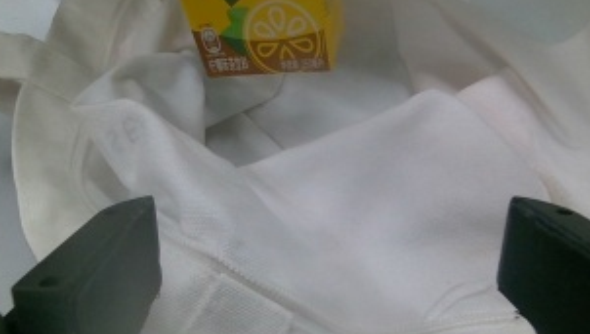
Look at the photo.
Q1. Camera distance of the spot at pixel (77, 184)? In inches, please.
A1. 7.3 inches

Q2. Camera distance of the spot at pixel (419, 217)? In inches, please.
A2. 6.2 inches

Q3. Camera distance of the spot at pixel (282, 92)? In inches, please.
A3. 10.5 inches

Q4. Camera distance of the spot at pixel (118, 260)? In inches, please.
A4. 2.9 inches

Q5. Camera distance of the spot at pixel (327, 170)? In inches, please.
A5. 7.0 inches

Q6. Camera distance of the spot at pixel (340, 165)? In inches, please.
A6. 6.9 inches

